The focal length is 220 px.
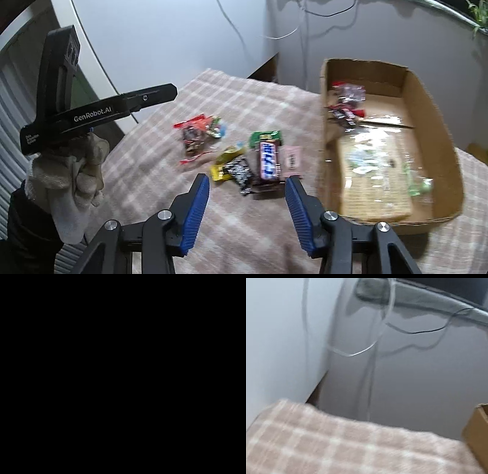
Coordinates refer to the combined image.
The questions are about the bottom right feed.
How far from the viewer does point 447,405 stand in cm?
74.2

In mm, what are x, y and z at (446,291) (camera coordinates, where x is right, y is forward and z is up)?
(475, 1315, 576)

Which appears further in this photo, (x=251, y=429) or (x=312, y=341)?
(x=312, y=341)

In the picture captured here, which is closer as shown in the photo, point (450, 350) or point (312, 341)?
point (312, 341)

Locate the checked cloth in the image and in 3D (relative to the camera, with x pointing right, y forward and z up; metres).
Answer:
(323,455), at (-0.055, 0.255, -0.094)

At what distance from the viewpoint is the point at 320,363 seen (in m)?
0.632

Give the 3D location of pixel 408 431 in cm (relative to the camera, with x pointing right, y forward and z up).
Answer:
(6.3, 32.3, -8.4)

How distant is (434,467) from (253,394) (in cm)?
27.4

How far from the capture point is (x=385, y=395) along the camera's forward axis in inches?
30.08

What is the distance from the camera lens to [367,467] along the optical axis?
0.249 meters

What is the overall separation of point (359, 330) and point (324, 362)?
14.5 cm

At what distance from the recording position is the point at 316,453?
257 millimetres

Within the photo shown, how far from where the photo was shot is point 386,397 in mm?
766

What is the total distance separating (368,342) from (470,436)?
460 mm

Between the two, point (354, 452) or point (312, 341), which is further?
point (312, 341)

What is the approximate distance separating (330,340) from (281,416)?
0.407 metres

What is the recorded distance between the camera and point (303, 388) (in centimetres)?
53.2

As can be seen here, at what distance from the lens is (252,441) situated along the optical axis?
25.1 cm
